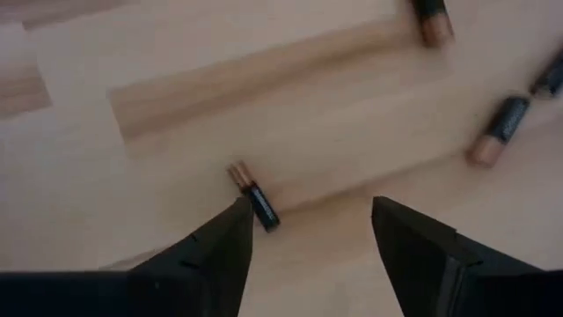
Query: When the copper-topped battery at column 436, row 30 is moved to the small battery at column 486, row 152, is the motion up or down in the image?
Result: Down
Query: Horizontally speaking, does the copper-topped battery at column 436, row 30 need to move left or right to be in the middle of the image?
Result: Left
